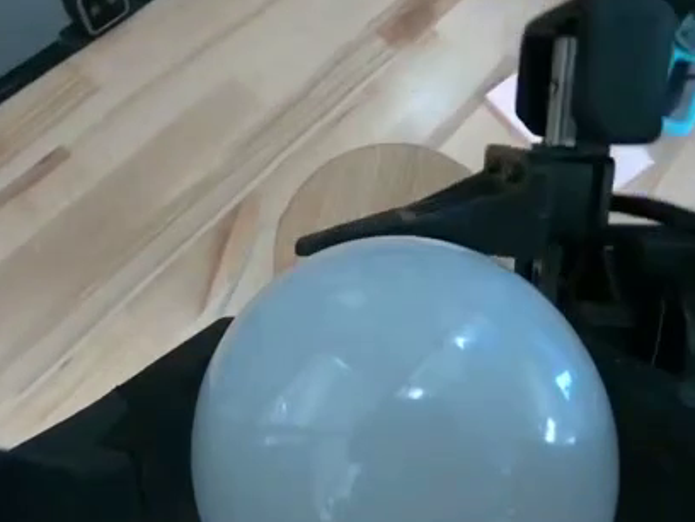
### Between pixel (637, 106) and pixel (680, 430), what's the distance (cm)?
Roughly 11 cm

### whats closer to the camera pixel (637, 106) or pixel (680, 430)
Pixel (680, 430)

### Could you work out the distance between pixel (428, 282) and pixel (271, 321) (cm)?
Roughly 2 cm

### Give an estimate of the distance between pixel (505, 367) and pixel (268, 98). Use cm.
Roughly 48 cm

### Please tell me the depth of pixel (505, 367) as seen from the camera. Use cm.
Roughly 7 cm

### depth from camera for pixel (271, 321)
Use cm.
Roughly 8 cm

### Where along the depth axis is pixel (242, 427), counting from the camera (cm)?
Roughly 7 cm

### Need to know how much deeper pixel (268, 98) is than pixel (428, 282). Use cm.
Roughly 44 cm

